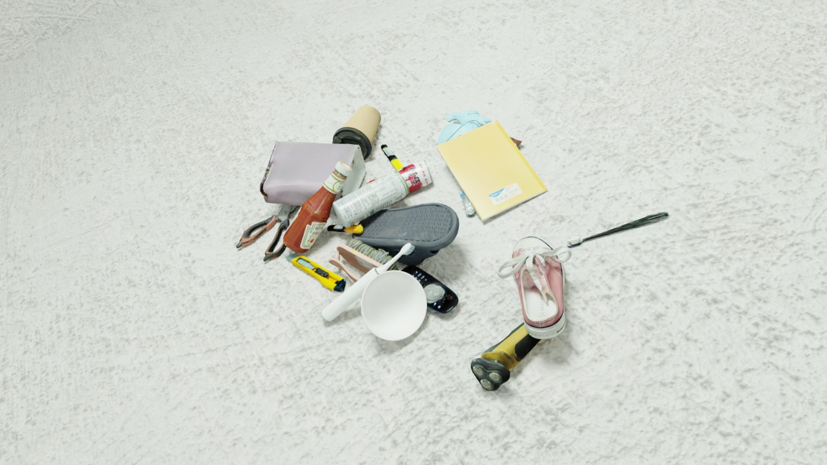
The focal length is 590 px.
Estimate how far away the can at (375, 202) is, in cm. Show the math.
Opposite edges: (336, 217), (405, 180)
Real size parallel to the image plane ≈ 15.3 cm
Size in the image = √((405 - 336)² + (217 - 180)²) = 78 px
Depth = focal length × real size / size in the image = 590 × 15.3 / 78 = 115.7 cm
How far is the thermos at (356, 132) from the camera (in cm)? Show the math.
Opposite edges: (371, 105), (351, 144)
Real size parallel to the image plane ≈ 10.0 cm
Size in the image = √((371 - 351)² + (144 - 105)²) = 44 px
Depth = focal length × real size / size in the image = 590 × 10.0 / 44 = 134.1 cm
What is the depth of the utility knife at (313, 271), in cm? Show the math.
Opposite edges: (287, 256), (344, 288)
Real size parallel to the image plane ≈ 13.0 cm
Size in the image = √((344 - 287)² + (288 - 256)²) = 65 px
Depth = focal length × real size / size in the image = 590 × 13.0 / 65 = 118.0 cm
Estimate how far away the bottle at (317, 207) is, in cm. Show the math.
Opposite edges: (346, 164), (292, 250)
Real size parallel to the image plane ≈ 20.5 cm
Size in the image = √((346 - 292)² + (250 - 164)²) = 102 px
Depth = focal length × real size / size in the image = 590 × 20.5 / 102 = 118.6 cm
